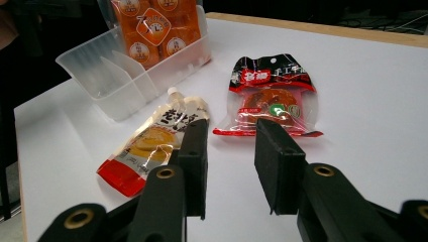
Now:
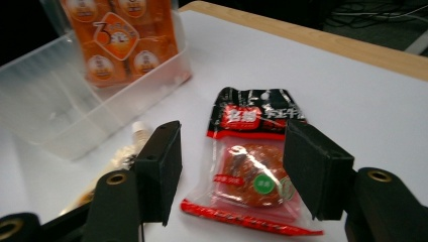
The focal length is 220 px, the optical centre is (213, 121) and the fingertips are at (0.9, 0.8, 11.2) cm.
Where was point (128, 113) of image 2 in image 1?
[161, 86]
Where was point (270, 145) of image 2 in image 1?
[279, 89]
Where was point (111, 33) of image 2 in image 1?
[149, 24]
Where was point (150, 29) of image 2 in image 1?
[180, 20]
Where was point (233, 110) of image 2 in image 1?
[248, 73]
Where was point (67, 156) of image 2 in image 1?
[114, 117]
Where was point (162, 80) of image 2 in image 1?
[188, 59]
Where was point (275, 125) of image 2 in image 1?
[283, 78]
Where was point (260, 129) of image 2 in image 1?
[271, 81]
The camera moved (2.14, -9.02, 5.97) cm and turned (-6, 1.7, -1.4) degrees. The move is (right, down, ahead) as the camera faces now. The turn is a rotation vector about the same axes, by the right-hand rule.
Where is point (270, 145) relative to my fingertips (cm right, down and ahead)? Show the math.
Match in image 1: (279, 89)
Lens distortion: small
Without the rotation = (279, 89) rotated by (6, -1.7, 1.4) degrees = (274, 67)
Parallax in y = 67 - 145 = -78 px
Pixels from centre = 67 - 121 = -54 px
Depth = (focal length * move down - pixels from centre * move ahead) / parallax = (220 * (-9.02) - (-54) * 5.97) / (-78) = (-1984.4 - (-322.38)) / (-78) = -1662.02 / (-78) = 21.3 cm
Right of the camera = (x - centre x) * depth / focal length = (270 - 213) * 21.3 / 220 = 5.5 cm
Down from the camera = (y - centre y) * depth / focal length = (145 - 121) * 21.3 / 220 = 2.3 cm
Offset = (right, down, depth) - fingertips = (5.5, 2.3, 21.3) - (0.9, 0.8, 11.2) = (4.6, 1.5, 10.1) cm
Between the fingers? no
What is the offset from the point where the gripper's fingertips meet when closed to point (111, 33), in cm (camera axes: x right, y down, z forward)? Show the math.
Match in image 1: (149, 24)
Lens distortion: small
Without the rotation = (149, 24) rotated by (6, -1.7, 1.4) degrees = (141, -8)
Parallax in y = -8 - 33 = -41 px
Pixels from centre = -8 - 121 = -129 px
Depth = (focal length * move down - pixels from centre * move ahead) / parallax = (220 * (-9.02) - (-129) * 5.97) / (-41) = (-1984.4 - (-770.13)) / (-41) = -1214.27 / (-41) = 29.6 cm
Right of the camera: about -13.7 cm
Down from the camera: about -12.0 cm
Offset = (right, down, depth) - fingertips = (-13.7, -12.0, 29.6) - (0.9, 0.8, 11.2) = (-14.6, -12.8, 18.4) cm
Between the fingers? no
